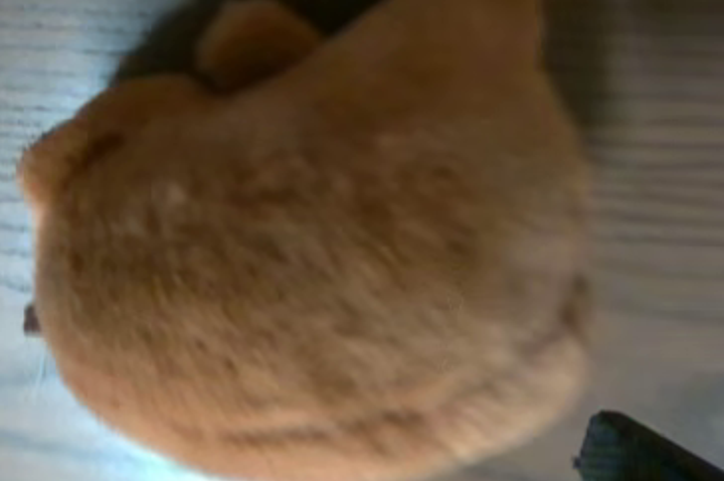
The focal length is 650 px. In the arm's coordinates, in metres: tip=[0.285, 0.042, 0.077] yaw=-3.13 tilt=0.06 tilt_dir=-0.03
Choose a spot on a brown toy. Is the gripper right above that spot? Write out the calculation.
Brown toy: at (311, 311)
Going straight down, the gripper lands at: (272, 446)
Error right in the picture ≈ 0.005 m
Error up in the picture ≈ 0.021 m
Picture right, in the arm's axes = (cos(yaw), sin(yaw)) = (cos(-3.13), sin(-3.13)) = (-1.000, -0.012)
Picture up, in the arm's axes = (-sin(yaw), cos(yaw)) = (0.012, -1.000)
Move = error right × picture right + error up × picture up = 0.005 × (-1.000, -0.012) + 0.021 × (0.012, -1.000) = (-0.005, -0.021) m
Target = tip + move = (0.285, 0.042) + (-0.005, -0.021) = (0.280, 0.021) m
Distance to move = √((-0.005)² + (-0.021)²) = 0.022 m
Lined up (within 0.02 m)? 0.022 ≥ 0.02, so no
